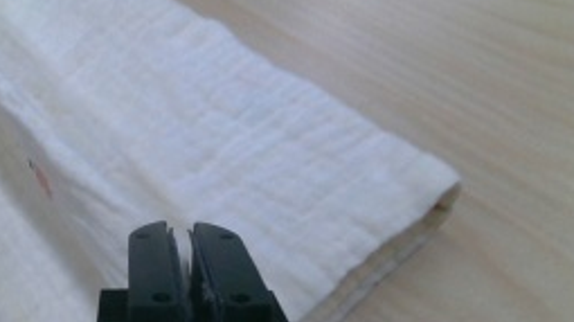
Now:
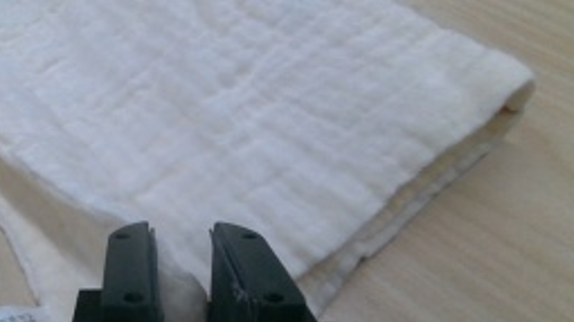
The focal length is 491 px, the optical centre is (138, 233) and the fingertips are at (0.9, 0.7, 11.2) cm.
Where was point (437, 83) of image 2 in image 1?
[380, 178]
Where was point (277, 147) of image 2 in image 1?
[240, 228]
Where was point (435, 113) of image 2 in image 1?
[379, 205]
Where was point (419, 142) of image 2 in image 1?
[366, 231]
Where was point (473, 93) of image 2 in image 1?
[411, 189]
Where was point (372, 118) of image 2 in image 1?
[324, 206]
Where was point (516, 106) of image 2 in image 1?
[446, 204]
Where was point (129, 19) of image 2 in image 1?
[106, 108]
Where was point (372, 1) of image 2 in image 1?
[324, 101]
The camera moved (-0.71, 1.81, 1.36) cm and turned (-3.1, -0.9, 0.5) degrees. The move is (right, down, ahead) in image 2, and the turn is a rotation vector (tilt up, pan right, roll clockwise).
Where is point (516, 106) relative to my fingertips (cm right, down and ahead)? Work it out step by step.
In image 1: (446, 204)
Lens distortion: small
With the camera's turn undone = (446, 204) rotated by (3.1, 0.9, -0.5) degrees = (458, 174)
Shift in y = 174 - 106 = 68 px
Pixels from centre = 174 - 233 = -59 px
Depth = (focal length × move down - pixels from centre × move ahead) / shift = (491 × 1.81 - (-59) × 1.36) / 68 = (888.71 - (-80.24)) / 68 = 968.95 / 68 = 14.2 cm
Right of the camera ≈ 11.1 cm
Down from the camera ≈ -3.7 cm
From the fingertips = (right, down, depth) - fingertips = (11.1, -3.7, 14.2) - (0.9, 0.7, 11.2) = (10.2, -4.4, 3.0) cm
Would the fingertips close on that exact spot? no
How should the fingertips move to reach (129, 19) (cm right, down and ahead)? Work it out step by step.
In image 1: (106, 108)
Lens distortion: small
With the camera's turn undone = (106, 108) rotated by (3.1, 0.9, -0.5) degrees = (112, 80)
Shift in y = 80 - 19 = 61 px
Pixels from centre = 80 - 233 = -153 px
Depth = (focal length × move down - pixels from centre × move ahead) / shift = (491 × 1.81 - (-153) × 1.36) / 61 = (888.71 - (-208.08)) / 61 = 1096.79 / 61 = 18.0 cm
Right of the camera = (x - centre x) × depth / focal length = (129 - 138) × 18.0 / 491 = -0.3 cm
Down from the camera = (y - centre y) × depth / focal length = (19 - 233) × 18.0 / 491 = -7.8 cm
From the fingertips = (right, down, depth) - fingertips = (-0.3, -7.8, 18.0) - (0.9, 0.7, 11.2) = (-1.2, -8.5, 6.8) cm
Would the fingertips close on that exact spot? no
